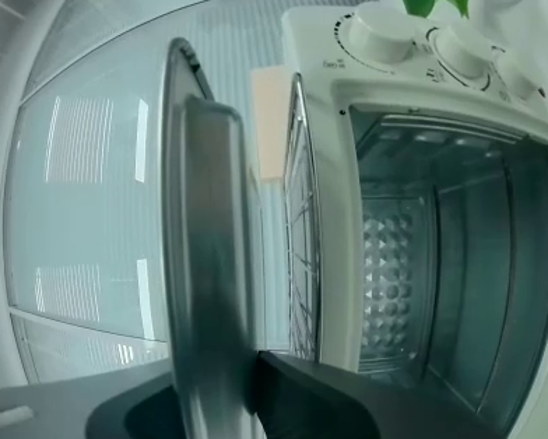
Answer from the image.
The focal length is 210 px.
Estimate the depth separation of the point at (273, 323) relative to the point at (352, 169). Around 30.5 cm
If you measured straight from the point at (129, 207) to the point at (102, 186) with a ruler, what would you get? Around 12.3 cm
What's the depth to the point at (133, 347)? Around 41.9 cm
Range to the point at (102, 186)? Around 46.6 cm
